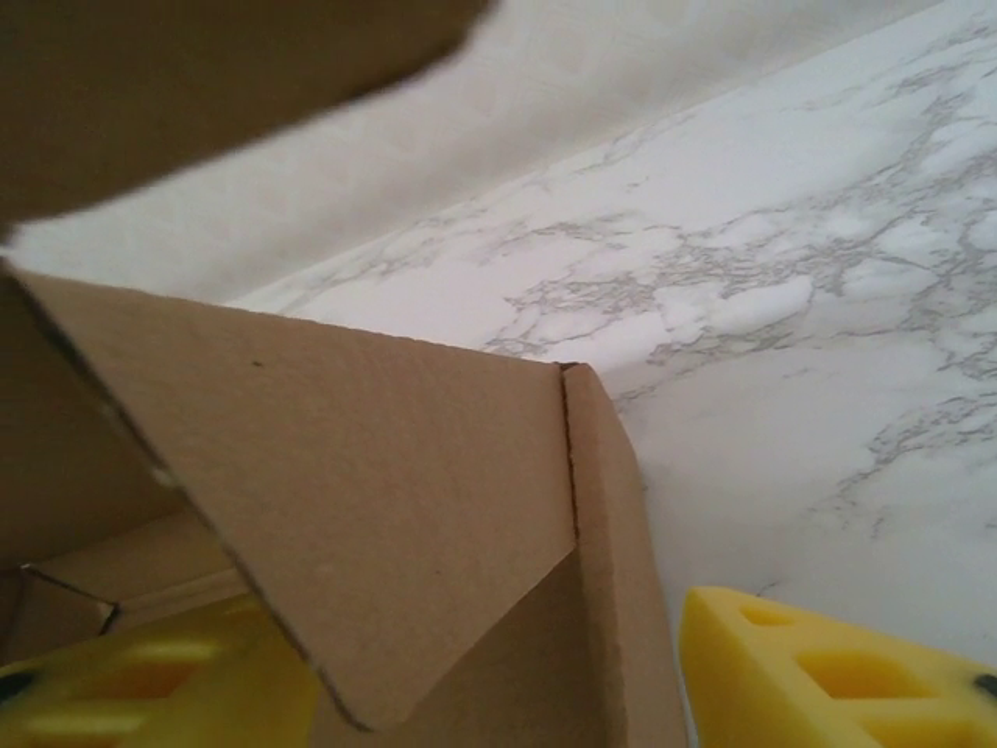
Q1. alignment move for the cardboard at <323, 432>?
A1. left: 1.9cm, up: 3.9cm

